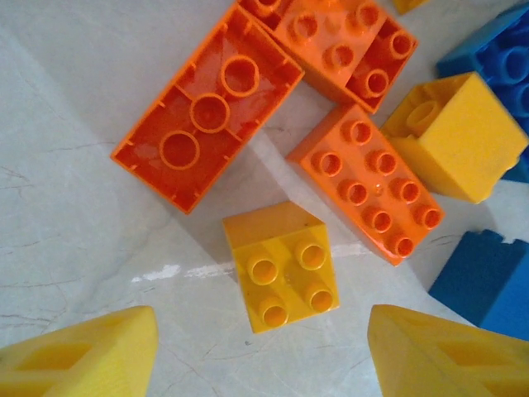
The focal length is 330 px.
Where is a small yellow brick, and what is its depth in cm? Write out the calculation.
Position in the image: (281, 266)
Opposite edges: (238, 277), (330, 251)
Span in pixels = sqrt((330 - 238)^2 + (277 - 251)^2) = 96 px
True span: about 3.1 cm
Distance = focal length * true span / span in pixels = 330 * 3.1 / 96 = 10.7 cm
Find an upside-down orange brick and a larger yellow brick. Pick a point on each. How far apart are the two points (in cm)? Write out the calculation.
Upside-down orange brick: at (207, 108), depth: about 10.9 cm
Larger yellow brick: at (455, 136), depth: about 11.6 cm
Gap in the image plane: about 8.8 cm
Depth gap = 11.6 - 10.9 = 0.7 cm
Total distance = sqrt(gap in the image plane^2 + depth gap^2) = sqrt(8.8^2 + 0.7^2) = 8.8 cm
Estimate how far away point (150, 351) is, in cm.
8.9
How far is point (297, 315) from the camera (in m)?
0.109
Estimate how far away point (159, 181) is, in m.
0.110
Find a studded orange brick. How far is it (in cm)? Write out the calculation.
Position in the image: (368, 183)
Opposite edges: (316, 126), (423, 238)
Span in pixels = sqrt((423 - 316)^2 + (238 - 126)^2) = 155 px
True span: about 6.5 cm
Distance = focal length * true span / span in pixels = 330 * 6.5 / 155 = 13.8 cm
